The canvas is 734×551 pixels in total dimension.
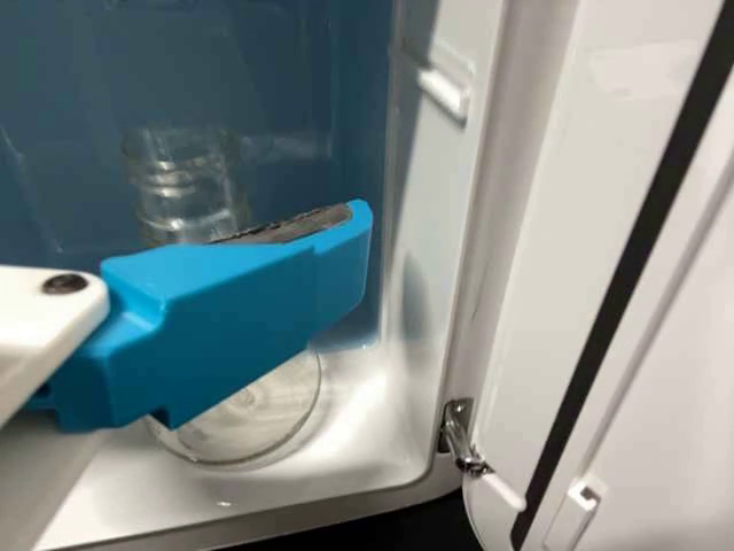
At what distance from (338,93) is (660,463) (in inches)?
10.02

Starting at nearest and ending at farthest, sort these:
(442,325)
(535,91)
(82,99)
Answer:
(535,91) < (442,325) < (82,99)

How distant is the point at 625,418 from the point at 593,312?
0.033 meters

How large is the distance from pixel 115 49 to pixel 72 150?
0.221ft

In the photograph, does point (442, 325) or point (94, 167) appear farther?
point (94, 167)

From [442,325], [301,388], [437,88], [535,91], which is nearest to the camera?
[535,91]

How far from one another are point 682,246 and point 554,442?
0.079 meters

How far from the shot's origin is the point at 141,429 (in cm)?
24.3

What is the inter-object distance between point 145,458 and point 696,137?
0.238 m

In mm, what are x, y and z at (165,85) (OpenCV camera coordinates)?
(-115, -112, 295)

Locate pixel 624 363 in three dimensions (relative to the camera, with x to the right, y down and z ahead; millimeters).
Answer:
(65, 21, 124)

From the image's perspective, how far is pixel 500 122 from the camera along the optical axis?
129mm

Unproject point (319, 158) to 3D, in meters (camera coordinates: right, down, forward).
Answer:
(-0.029, -0.080, 0.339)

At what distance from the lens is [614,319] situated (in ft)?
0.407

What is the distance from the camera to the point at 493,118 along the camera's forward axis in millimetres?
129

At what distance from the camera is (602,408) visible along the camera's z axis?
13.5 cm

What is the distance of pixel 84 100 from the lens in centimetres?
29.0

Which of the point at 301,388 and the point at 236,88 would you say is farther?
the point at 236,88

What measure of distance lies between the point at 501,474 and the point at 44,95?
0.305m

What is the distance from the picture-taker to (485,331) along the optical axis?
0.171 m

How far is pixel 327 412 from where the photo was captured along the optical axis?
252 mm

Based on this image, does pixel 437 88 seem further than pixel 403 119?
No

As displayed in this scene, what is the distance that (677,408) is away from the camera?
0.407 ft
